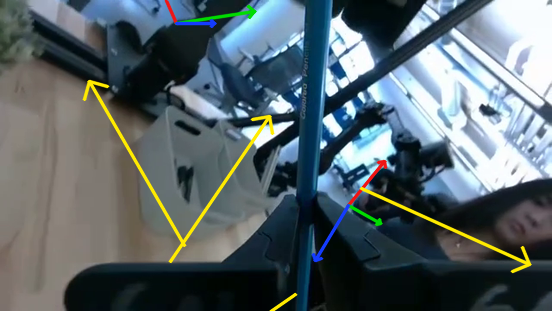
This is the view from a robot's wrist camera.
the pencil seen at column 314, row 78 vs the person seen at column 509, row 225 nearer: pencil
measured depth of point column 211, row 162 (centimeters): 54
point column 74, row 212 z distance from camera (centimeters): 31
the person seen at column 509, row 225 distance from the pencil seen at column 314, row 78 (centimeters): 71
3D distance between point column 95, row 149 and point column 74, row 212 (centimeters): 11
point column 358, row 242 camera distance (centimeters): 7
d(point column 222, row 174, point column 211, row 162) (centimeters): 4
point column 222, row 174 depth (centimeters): 52
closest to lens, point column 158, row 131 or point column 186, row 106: point column 158, row 131
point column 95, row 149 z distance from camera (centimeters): 39
